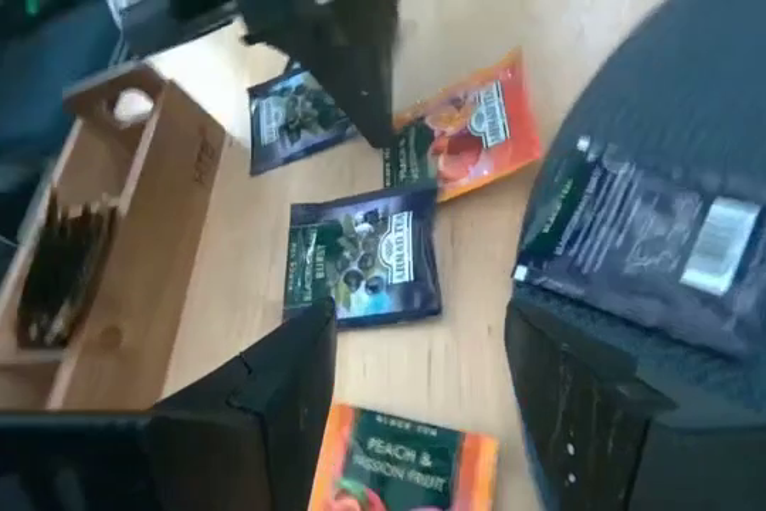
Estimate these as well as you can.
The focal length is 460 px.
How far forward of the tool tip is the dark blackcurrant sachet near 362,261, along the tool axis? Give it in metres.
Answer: 0.095
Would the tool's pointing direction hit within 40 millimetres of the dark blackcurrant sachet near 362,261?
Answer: yes
